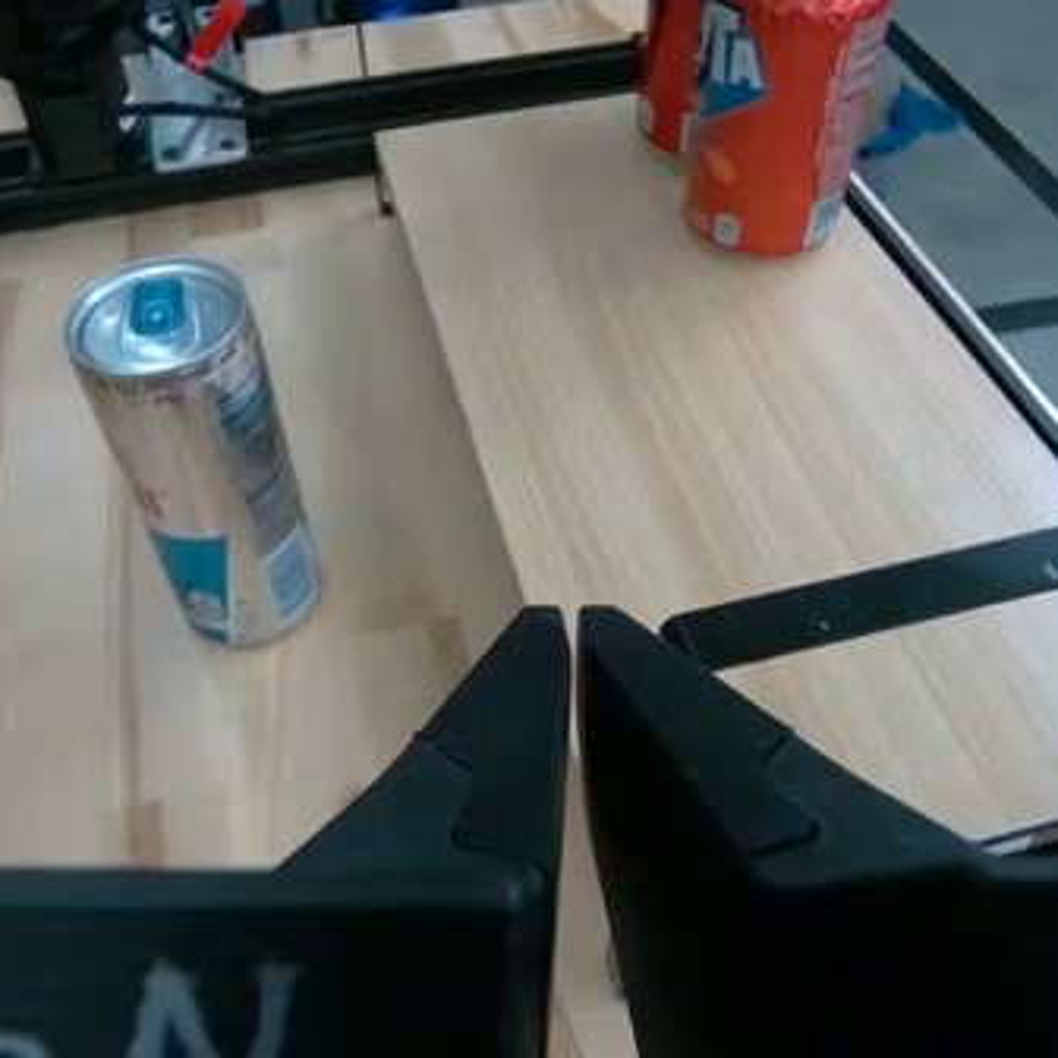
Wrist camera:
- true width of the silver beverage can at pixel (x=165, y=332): 0.047 m
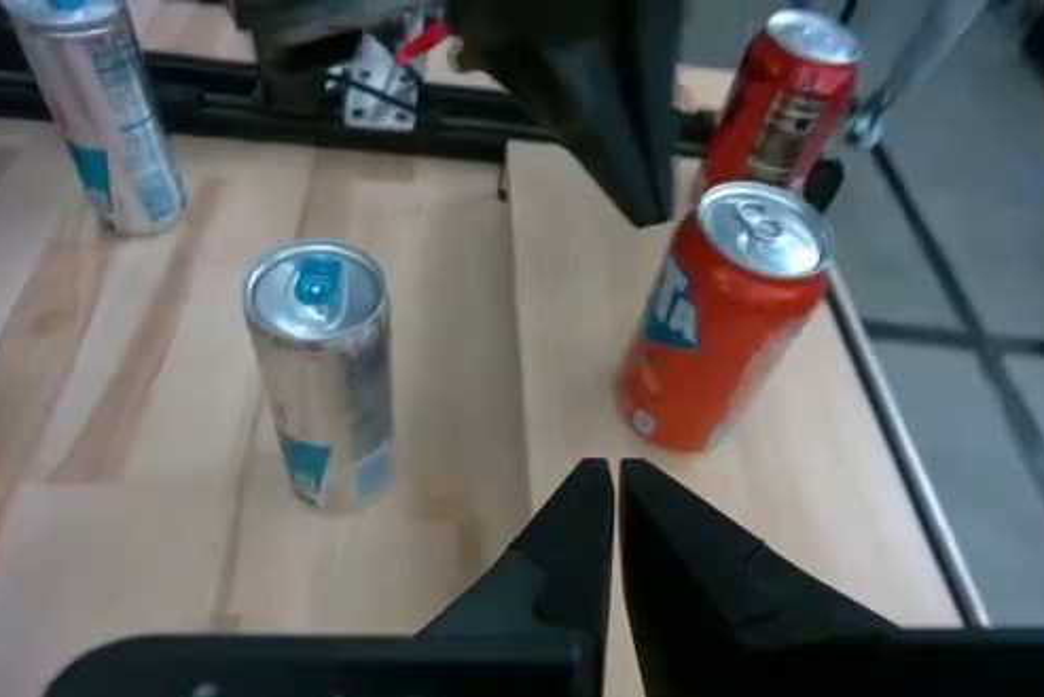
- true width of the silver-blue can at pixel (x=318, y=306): 0.047 m
